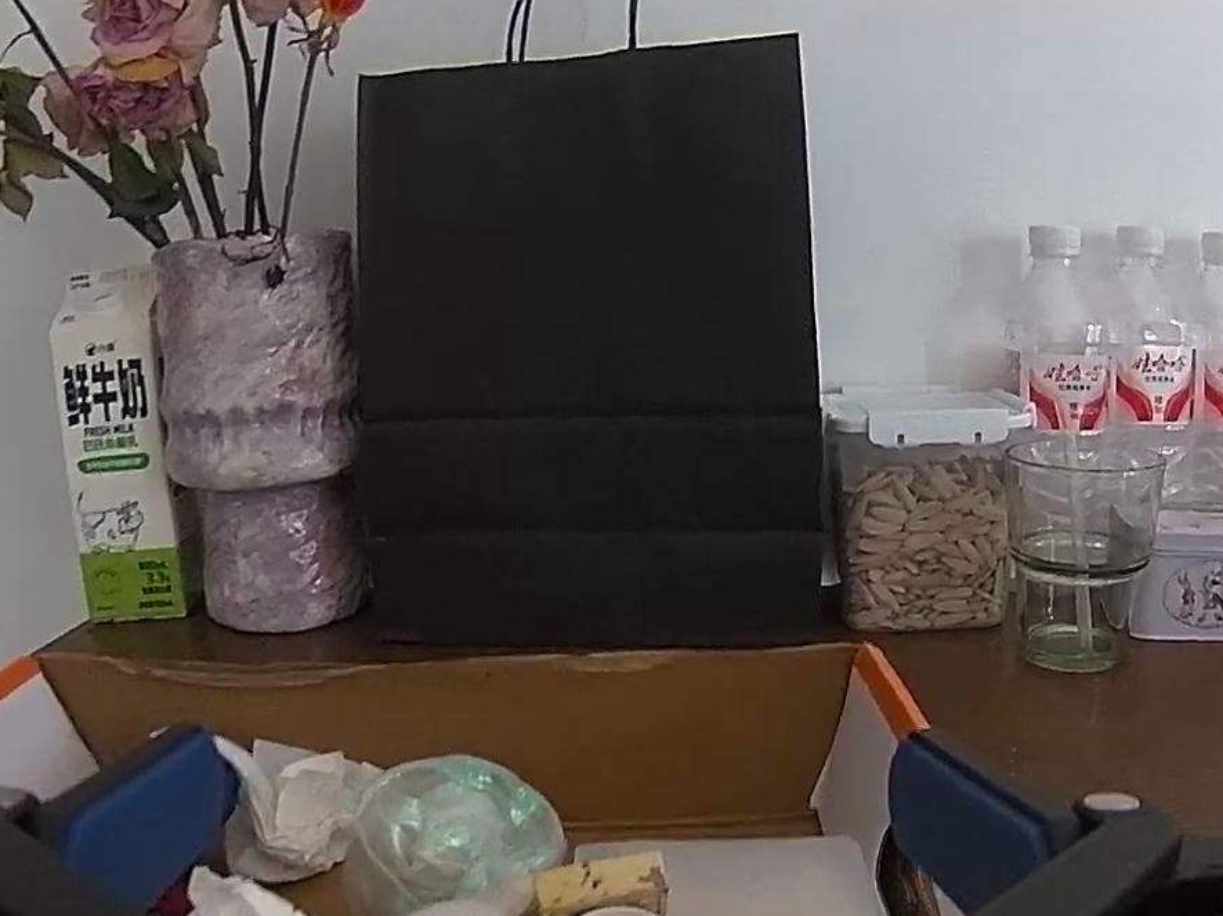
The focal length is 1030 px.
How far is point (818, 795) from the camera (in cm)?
35.5
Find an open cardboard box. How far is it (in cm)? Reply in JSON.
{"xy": [462, 726], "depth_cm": 36.4}
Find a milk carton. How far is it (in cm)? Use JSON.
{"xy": [116, 449], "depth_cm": 62.7}
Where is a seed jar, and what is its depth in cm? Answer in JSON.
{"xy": [925, 518], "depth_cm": 53.4}
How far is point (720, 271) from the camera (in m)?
0.521
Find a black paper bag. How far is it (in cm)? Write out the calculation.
Pixel: (586, 352)
Edge pixels: (360, 278), (809, 274)
Apparent span = sqrt((809 - 360)^2 + (278 - 274)^2) = 449 px
Actual span: about 24.6 cm
Distance from the camera = focal length * actual span / apparent span = 1030 * 24.6 / 449 = 56.4 cm
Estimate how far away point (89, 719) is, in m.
0.384
